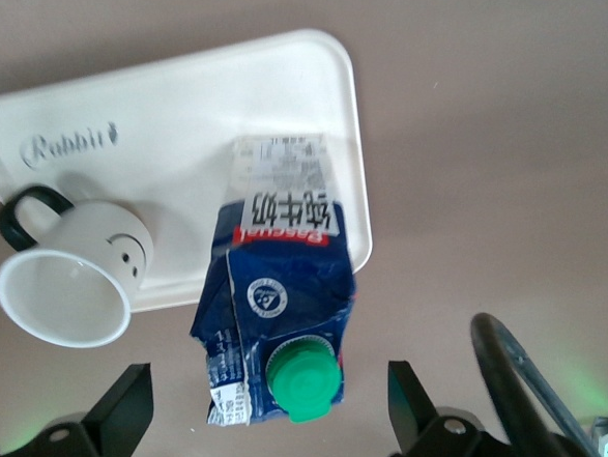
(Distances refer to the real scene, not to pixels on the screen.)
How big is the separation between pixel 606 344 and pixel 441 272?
0.245 meters

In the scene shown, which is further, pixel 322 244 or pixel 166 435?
pixel 166 435

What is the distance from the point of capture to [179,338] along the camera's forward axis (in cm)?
43.8

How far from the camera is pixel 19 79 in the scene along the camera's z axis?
295 millimetres

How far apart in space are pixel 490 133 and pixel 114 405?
12.97 inches

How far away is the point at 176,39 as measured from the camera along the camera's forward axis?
28.6cm

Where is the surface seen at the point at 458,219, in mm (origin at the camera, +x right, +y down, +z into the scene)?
(144, -9, 377)

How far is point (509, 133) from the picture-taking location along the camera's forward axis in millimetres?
334

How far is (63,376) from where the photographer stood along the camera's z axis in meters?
0.463

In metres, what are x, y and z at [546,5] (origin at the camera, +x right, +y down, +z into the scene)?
(0.174, -0.160, 0.285)

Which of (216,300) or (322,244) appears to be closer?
(216,300)

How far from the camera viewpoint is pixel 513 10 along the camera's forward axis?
0.286 m

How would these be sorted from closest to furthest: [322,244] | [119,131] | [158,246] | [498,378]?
[498,378] < [322,244] < [119,131] < [158,246]

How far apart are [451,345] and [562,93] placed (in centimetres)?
28.5

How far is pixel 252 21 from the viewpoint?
0.282 m

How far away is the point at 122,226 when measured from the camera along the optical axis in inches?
13.01

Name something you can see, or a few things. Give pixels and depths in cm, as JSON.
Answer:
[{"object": "dark-blue milk carton", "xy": [279, 304], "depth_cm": 16.9}]

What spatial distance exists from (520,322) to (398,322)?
139mm
